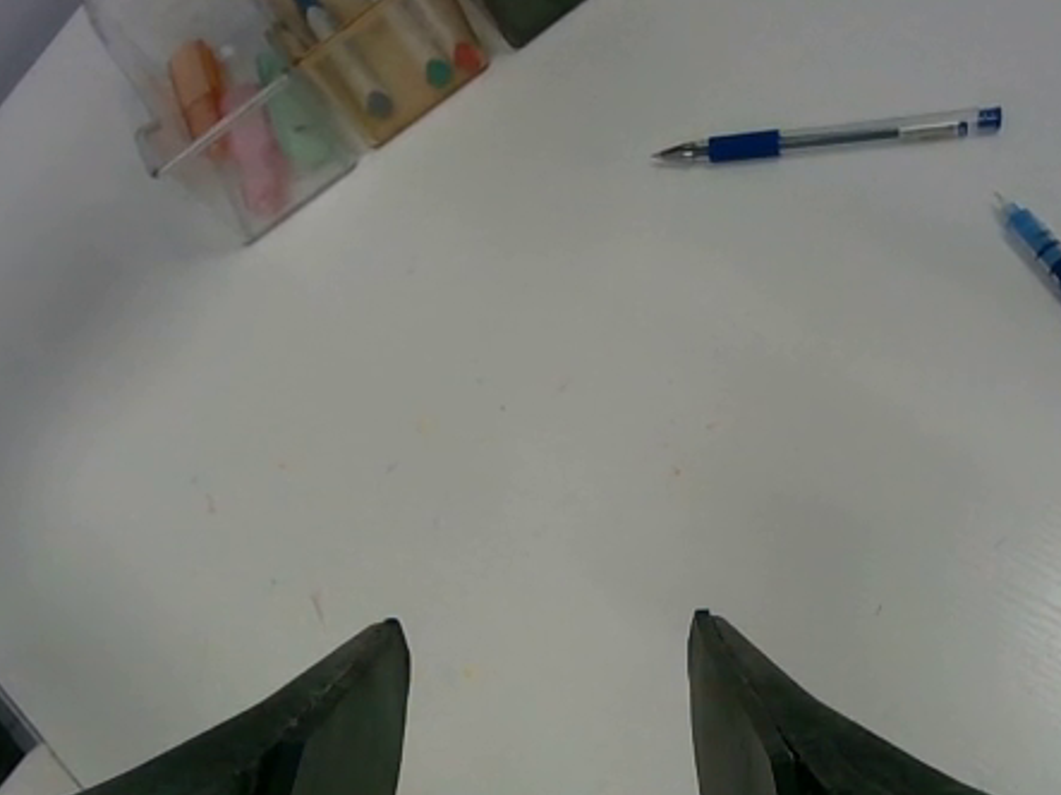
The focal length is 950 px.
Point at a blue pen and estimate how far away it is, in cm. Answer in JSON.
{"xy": [975, 120], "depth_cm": 35.9}
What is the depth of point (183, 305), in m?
0.479
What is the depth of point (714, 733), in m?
0.118
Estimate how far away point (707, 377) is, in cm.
36.5
